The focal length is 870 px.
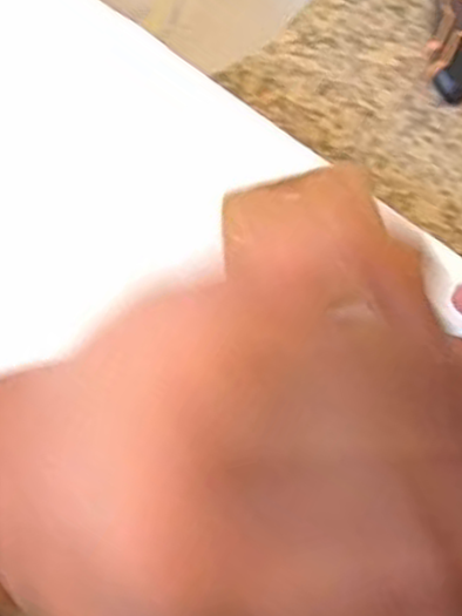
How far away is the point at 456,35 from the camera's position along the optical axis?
1.956 ft

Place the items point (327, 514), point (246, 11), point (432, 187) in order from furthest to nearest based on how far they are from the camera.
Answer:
1. point (246, 11)
2. point (432, 187)
3. point (327, 514)

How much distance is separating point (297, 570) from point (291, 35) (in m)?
0.528

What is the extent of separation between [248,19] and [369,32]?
23.7 cm

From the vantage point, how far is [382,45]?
0.619m

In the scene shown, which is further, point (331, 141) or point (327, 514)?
point (331, 141)

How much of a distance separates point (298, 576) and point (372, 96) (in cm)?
49.8

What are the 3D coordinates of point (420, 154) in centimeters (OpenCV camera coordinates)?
(12.9, -10.5, 58.8)

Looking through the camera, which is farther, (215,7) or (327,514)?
(215,7)

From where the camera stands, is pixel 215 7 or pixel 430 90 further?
pixel 215 7

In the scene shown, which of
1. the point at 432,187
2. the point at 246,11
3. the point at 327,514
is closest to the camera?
the point at 327,514

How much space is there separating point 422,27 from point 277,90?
11.9cm

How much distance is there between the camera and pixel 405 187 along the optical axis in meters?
0.578

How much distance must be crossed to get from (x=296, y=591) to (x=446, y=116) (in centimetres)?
49.9

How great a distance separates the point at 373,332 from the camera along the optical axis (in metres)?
0.171

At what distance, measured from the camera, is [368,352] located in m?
0.169

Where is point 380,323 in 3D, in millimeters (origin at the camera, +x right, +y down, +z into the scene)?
(30, 3, 172)

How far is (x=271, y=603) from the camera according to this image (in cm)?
15.4

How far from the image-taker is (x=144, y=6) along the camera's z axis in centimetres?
81.5

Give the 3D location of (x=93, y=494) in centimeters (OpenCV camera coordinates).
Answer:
(-2.7, 3.6, 17.2)

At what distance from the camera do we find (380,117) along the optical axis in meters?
0.598

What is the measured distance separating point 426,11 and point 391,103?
3.39 inches

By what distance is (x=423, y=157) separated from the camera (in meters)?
0.587
